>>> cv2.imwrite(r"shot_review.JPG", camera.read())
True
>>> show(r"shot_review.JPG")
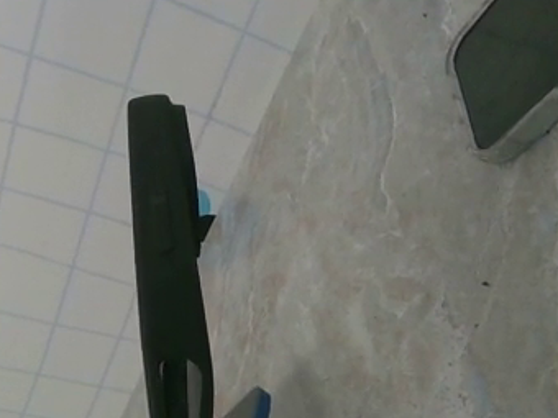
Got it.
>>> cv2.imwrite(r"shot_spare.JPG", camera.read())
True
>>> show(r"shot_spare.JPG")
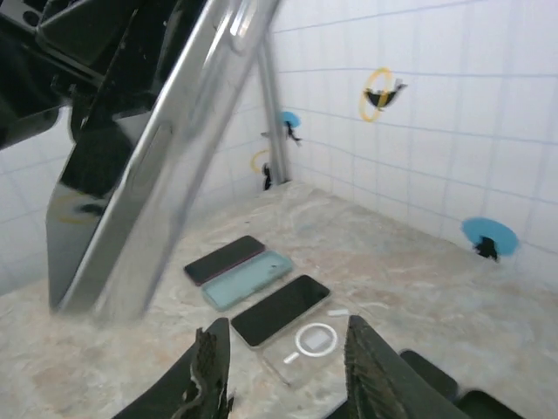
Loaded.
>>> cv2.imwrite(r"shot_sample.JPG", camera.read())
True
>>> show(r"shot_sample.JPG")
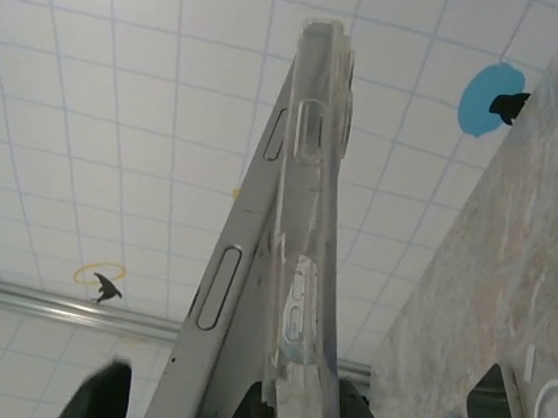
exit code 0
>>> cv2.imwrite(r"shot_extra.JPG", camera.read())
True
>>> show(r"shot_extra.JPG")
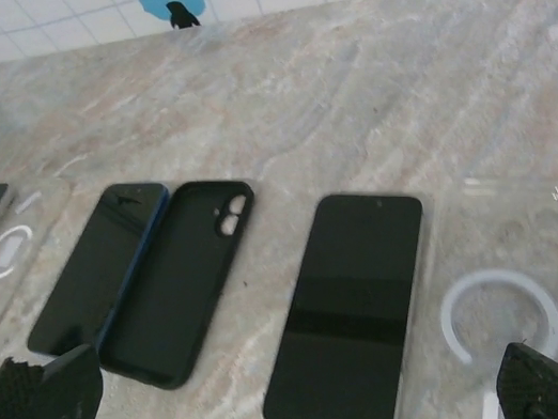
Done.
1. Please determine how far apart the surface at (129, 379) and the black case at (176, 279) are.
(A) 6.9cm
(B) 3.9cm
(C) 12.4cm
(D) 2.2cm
A
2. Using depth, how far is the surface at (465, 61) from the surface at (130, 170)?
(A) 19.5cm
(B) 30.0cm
B
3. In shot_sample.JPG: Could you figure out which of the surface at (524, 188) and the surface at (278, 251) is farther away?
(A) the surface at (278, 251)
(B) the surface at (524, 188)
B
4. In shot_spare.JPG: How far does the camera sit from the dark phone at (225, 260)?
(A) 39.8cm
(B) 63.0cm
B
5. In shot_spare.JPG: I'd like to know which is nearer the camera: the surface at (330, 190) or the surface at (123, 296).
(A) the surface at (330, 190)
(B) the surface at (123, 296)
B
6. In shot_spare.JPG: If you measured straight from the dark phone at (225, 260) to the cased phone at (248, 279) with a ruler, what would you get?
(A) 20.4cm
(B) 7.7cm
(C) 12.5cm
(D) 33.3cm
B
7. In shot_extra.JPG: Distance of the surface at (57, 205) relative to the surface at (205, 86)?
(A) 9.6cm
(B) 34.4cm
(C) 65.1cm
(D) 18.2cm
D
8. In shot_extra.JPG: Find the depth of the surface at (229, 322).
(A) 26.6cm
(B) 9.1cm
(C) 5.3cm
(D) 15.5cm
A
